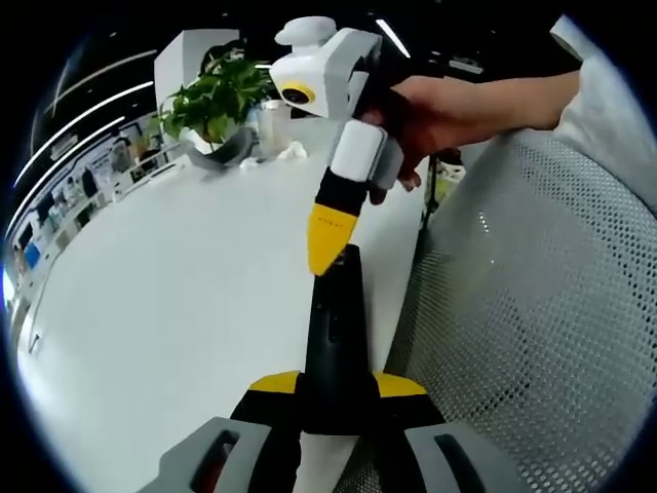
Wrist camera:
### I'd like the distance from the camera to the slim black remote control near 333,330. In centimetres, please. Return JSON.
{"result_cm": 12.0}

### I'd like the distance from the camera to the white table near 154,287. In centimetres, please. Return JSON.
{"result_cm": 17.6}

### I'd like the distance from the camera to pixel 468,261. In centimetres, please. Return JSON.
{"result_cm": 14.8}

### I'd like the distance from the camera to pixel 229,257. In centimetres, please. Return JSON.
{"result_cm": 20.8}

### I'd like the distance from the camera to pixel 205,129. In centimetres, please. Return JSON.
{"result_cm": 38.9}

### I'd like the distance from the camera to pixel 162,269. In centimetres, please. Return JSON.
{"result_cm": 19.7}

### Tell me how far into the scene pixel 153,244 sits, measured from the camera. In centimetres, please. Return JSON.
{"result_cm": 23.3}

